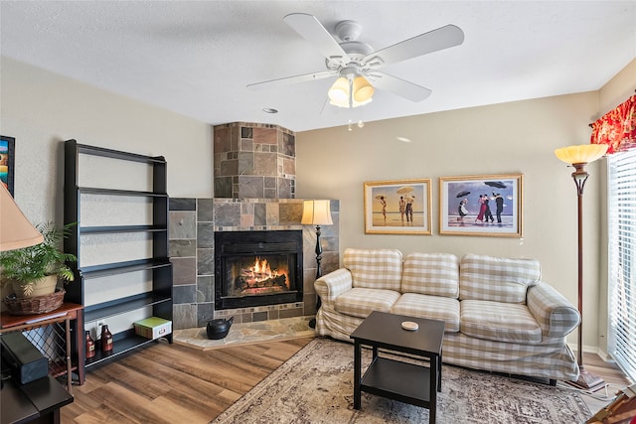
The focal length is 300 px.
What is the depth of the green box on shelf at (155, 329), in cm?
305.1
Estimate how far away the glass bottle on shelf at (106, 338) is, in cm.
269.9
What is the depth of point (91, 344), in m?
2.602
